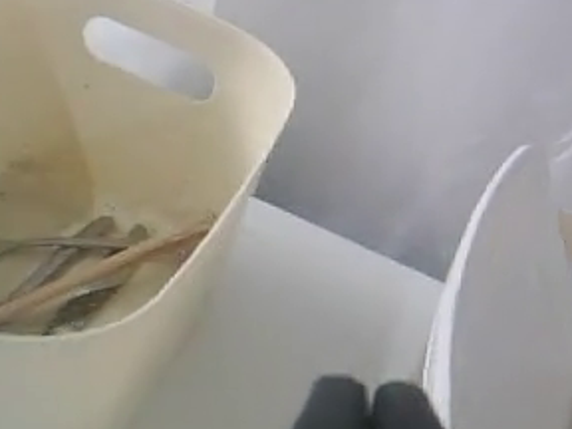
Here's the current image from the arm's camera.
How far from the camera would you say pixel column 225, row 300 is? Reply in plain English.
Answer: The camera sees pixel column 225, row 300 at a depth of 602mm.
Identify whichever of pixel column 124, row 104 and pixel column 412, row 201 lies farther from the camera. Reply in plain English.
Answer: Out of pixel column 124, row 104 and pixel column 412, row 201, the one further from the camera is pixel column 412, row 201.
How far from the camera would you say pixel column 372, row 249 is? Reply in plain English.
Answer: Pixel column 372, row 249 is at a depth of 736mm.
